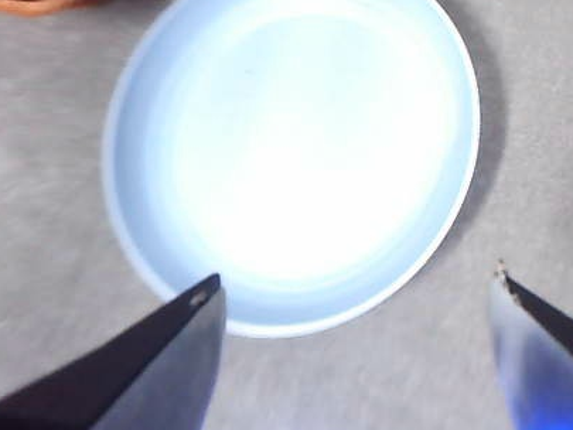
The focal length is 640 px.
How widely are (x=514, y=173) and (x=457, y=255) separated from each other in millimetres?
48

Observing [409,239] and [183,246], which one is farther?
[183,246]

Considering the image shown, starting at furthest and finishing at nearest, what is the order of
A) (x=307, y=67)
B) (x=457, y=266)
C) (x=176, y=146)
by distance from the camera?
(x=176, y=146) → (x=307, y=67) → (x=457, y=266)

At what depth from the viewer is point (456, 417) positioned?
29.2 centimetres

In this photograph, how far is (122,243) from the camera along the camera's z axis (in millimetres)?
348

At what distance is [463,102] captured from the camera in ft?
1.00

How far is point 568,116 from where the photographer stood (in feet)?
0.95

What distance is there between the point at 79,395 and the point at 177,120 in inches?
11.59

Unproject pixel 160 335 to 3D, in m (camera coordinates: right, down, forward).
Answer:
(-0.019, 0.019, 0.104)

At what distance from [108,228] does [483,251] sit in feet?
0.68

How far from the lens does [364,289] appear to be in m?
0.31

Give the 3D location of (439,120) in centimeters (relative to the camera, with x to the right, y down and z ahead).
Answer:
(7.7, -4.7, 31.3)

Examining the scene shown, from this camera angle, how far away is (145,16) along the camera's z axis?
1.276 feet

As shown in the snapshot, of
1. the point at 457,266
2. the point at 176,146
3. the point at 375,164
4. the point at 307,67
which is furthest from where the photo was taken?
the point at 176,146

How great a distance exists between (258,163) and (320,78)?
5.7 centimetres

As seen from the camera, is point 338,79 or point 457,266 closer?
point 457,266

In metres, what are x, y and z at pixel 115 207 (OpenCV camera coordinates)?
(-0.090, -0.005, 0.351)

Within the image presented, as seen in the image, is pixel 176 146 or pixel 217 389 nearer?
pixel 217 389

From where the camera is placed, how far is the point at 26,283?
38.9 cm

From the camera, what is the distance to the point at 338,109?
33.4 cm

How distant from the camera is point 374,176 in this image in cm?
32.2

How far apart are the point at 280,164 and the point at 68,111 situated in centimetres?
14.4

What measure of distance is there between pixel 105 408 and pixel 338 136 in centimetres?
26.0
